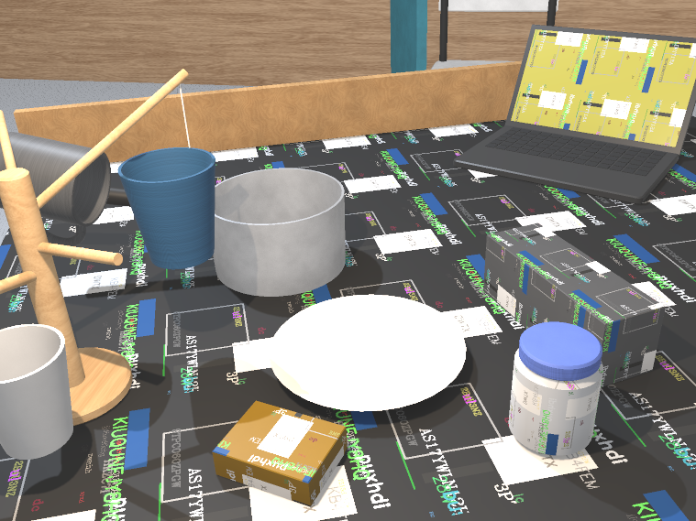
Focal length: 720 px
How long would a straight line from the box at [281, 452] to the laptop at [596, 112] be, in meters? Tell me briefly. approx 0.900 m
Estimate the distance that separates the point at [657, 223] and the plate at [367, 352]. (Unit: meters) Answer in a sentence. The distance is about 0.482 m.
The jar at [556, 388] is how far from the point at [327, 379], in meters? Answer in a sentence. I'd say 0.227 m.
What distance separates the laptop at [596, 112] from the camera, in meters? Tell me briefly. 1.225 m.
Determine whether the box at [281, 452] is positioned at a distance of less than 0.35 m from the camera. Nope
